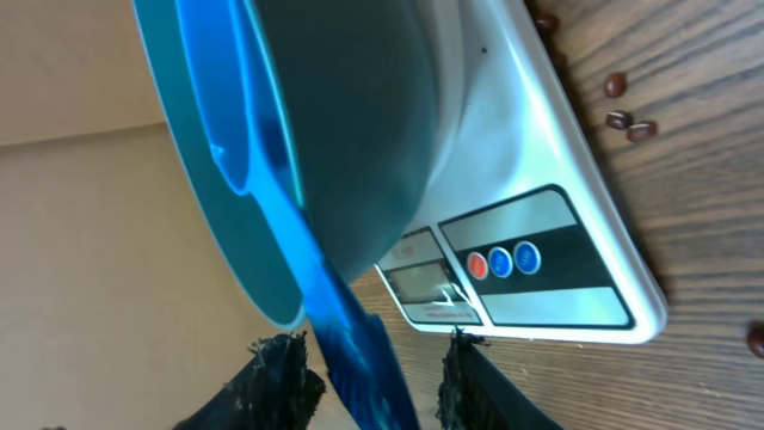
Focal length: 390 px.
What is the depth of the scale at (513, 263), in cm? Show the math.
Actual size ≈ 12.5 cm
Opposite edges: (519, 337), (535, 29)
Apparent size = √((535 - 519)² + (337 - 29)²) = 308 px
Depth = focal length · actual size / apparent size = 390 · 12.5 / 308 = 15.8 cm
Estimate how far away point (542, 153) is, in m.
0.13
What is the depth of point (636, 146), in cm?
12.3
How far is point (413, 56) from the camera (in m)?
0.11
